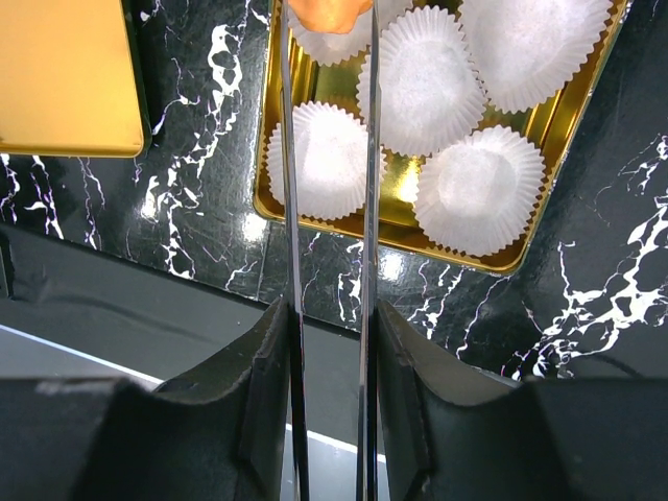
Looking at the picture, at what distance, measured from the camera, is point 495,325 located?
1.037 feet

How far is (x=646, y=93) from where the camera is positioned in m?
0.236

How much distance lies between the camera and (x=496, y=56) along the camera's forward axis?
216 mm

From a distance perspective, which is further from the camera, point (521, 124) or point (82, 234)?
point (82, 234)

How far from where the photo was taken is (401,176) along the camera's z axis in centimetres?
27.2

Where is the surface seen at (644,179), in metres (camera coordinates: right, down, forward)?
(0.193, -0.048, 0.254)

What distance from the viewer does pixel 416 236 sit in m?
0.269

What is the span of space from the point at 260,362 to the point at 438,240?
194 millimetres

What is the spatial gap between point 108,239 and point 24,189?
0.279 ft

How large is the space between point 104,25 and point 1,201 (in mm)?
201

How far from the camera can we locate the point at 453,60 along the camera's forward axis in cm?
21.8

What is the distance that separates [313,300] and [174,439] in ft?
0.966

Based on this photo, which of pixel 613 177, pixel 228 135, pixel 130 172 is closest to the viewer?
pixel 613 177

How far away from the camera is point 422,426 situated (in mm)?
62

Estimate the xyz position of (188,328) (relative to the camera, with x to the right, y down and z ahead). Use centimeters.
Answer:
(-13.9, 6.8, 37.8)

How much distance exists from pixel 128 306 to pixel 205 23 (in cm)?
25.6

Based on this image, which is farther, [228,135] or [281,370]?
[228,135]

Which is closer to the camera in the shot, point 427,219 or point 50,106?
point 427,219

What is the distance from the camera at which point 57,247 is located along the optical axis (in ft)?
1.223

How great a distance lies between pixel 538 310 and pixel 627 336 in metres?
0.067

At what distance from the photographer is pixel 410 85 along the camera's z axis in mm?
229

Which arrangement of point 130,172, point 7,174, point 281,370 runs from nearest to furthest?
point 281,370 → point 130,172 → point 7,174

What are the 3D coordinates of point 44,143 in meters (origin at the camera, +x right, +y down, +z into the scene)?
(-0.241, -0.091, 0.331)
